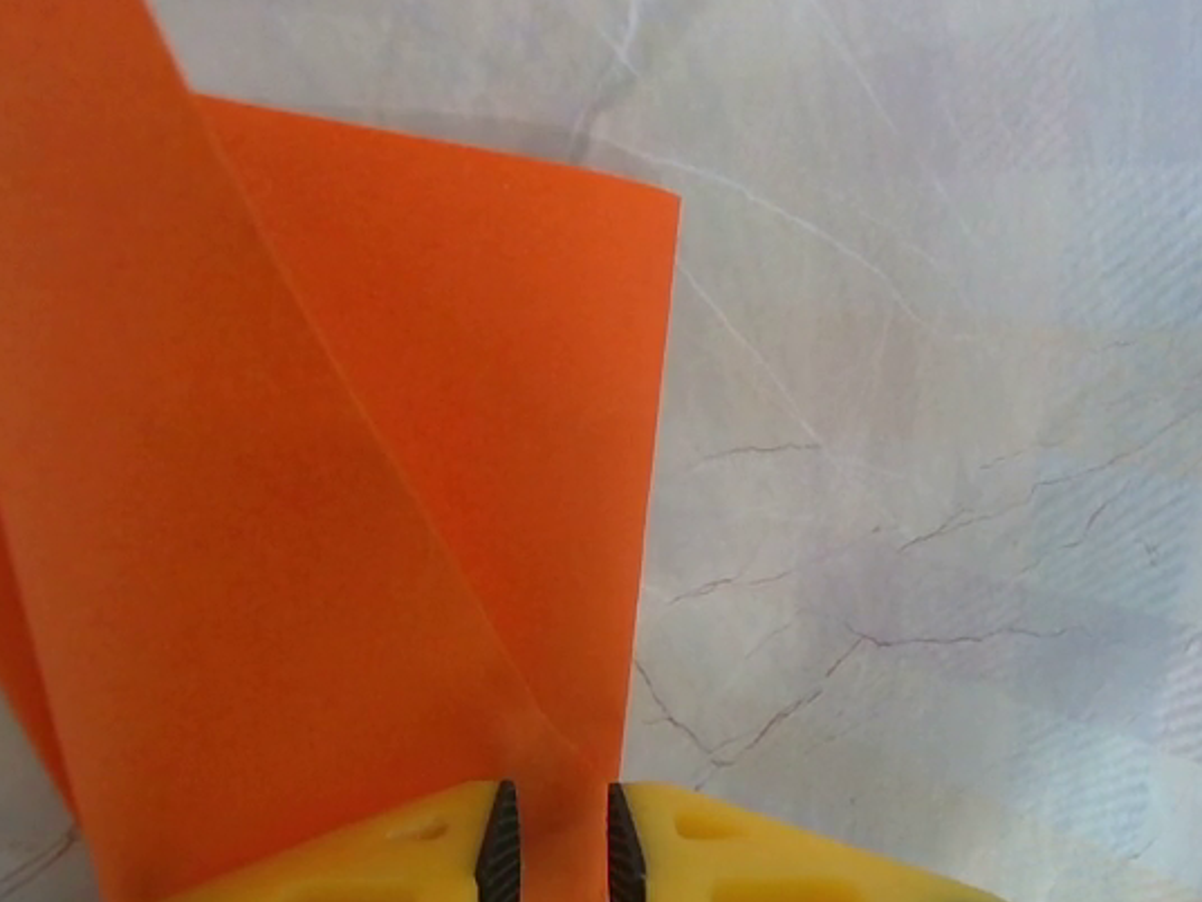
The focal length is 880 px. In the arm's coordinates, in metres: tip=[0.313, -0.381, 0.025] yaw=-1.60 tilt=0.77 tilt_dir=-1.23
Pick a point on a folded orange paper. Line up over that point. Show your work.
Folded orange paper: at (297, 514)
Where the gripper would land: (535, 810)
Offset right in the image ≈ -0.024 m
Offset up in the image ≈ 0.036 m
Image right, in the arm's axes = (cos(yaw), sin(yaw)) = (cos(-1.60), sin(-1.60)) = (-0.029, -1.000)
Image up, in the arm's axes = (-sin(yaw), cos(yaw)) = (1.000, -0.029)
Move = offset right · image right + offset up · image up = -0.024 · (-0.029, -1.000) + 0.036 · (1.000, -0.029) = (0.037, 0.023) m
Goal = tip + move = (0.313, -0.381) + (0.037, 0.023) = (0.350, -0.358) m
Length of the move = √(0.037² + 0.023²) = 0.044 m
Lined up already (within 0.02 m)? 0.044 ≥ 0.02, so no
